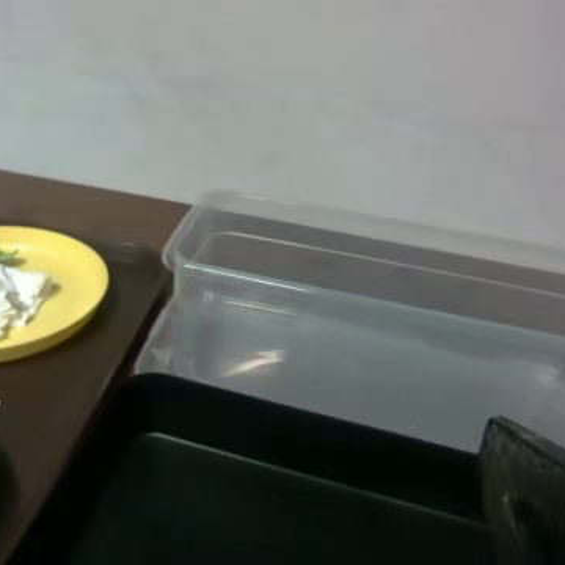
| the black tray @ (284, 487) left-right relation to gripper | right |
